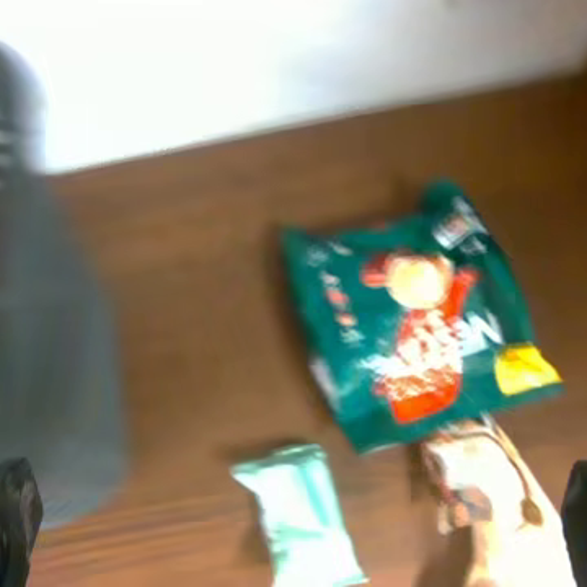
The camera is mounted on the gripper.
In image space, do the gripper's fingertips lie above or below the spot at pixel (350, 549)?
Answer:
above
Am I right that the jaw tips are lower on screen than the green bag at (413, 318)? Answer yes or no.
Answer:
yes
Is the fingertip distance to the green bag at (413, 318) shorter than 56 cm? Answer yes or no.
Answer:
yes
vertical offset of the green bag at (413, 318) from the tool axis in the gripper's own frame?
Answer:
down 13.7 cm
